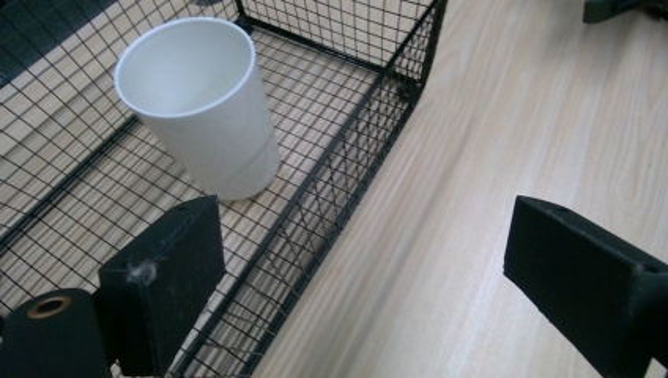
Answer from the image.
1. Assuming x increases rightward, does the white cup at column 186, row 77 have a larger x-coordinate than the image's centre pixel? Answer in JSON.
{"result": "no"}
2. Which image half, left or right, should the arm drop a lid in so it is on the other side from the white cup at column 186, row 77? Answer in JSON.
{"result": "right"}
3. Should a planner that only sees the right half of the picture be able to grasp the basket at column 93, row 180? Answer in JSON.
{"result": "no"}
4. Is less or more of the basket at column 93, row 180 found on the photo's left half than on its right half? Answer in JSON.
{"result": "more"}
